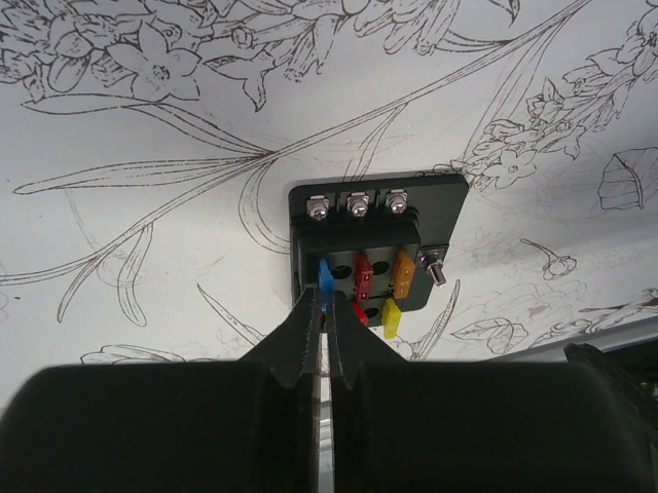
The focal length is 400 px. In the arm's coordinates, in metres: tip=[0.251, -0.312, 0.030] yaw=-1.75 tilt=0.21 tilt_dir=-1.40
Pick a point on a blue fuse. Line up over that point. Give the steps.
Blue fuse: pixel (325, 279)
Spot straight below the gripper: (309, 280)
Gap right in the image ≈ 0.005 m
Gap up in the image ≈ 0.007 m
Image right, in the arm's axes = (cos(yaw), sin(yaw)) = (cos(-1.75), sin(-1.75)) = (-0.178, -0.984)
Image up, in the arm's axes = (-sin(yaw), cos(yaw)) = (0.984, -0.178)
Move = gap right × image right + gap up × image up = 0.005 × (-0.178, -0.984) + 0.007 × (0.984, -0.178) = (0.006, -0.006) m
Goal = tip + move = (0.251, -0.312) + (0.006, -0.006) = (0.257, -0.318) m
Length of the move = √(0.006² + (-0.006)²) = 0.008 m
Lined up to begin with (within 0.02 m)? 0.008 < 0.02, so yes
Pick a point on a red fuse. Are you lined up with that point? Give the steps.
Red fuse: pixel (364, 269)
Spot straight below the gripper: (309, 280)
Gap right in the image ≈ 0.020 m
Gap up in the image ≈ 0.007 m
Image right, in the arm's axes = (cos(yaw), sin(yaw)) = (cos(-1.75), sin(-1.75)) = (-0.178, -0.984)
Image up, in the arm's axes = (-sin(yaw), cos(yaw)) = (0.984, -0.178)
Move = gap right × image right + gap up × image up = 0.020 × (-0.178, -0.984) + 0.007 × (0.984, -0.178) = (0.003, -0.021) m
Goal = tip + move = (0.251, -0.312) + (0.003, -0.021) = (0.254, -0.333) m
Length of the move = √(0.003² + (-0.021)²) = 0.021 m
Lined up (within 0.02 m)? 0.021 ≥ 0.02, so no
